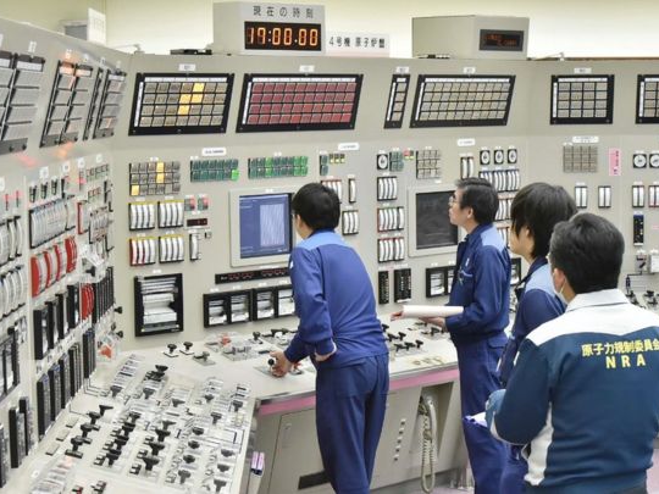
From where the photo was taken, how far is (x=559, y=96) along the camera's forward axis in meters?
6.28

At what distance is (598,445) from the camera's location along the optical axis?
286 centimetres

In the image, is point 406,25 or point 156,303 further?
point 406,25

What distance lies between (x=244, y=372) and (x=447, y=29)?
92.2 inches

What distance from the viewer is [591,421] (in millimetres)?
2845

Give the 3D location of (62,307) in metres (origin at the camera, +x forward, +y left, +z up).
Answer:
(3.72, 0.91, -0.21)

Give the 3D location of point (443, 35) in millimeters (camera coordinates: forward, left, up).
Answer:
(5982, -630, 1166)

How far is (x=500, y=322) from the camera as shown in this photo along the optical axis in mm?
4740

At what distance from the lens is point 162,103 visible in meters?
4.96

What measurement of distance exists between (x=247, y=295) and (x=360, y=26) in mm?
2568

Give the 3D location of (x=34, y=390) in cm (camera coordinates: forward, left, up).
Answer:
(341, 93, -45)

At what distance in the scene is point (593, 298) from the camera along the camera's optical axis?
2867 mm

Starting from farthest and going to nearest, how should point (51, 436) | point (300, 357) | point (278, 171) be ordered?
point (278, 171) > point (300, 357) > point (51, 436)

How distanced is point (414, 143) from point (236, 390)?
6.65 ft

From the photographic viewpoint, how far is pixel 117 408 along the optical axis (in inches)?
159

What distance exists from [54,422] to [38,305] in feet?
1.44

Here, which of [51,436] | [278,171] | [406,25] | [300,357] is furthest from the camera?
[406,25]

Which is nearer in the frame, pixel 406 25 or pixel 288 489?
pixel 288 489

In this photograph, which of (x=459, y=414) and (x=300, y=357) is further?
(x=459, y=414)

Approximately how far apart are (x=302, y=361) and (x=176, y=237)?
2.74 ft

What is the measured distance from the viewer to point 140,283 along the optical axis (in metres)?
5.03

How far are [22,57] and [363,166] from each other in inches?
115

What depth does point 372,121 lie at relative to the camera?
5.72 m
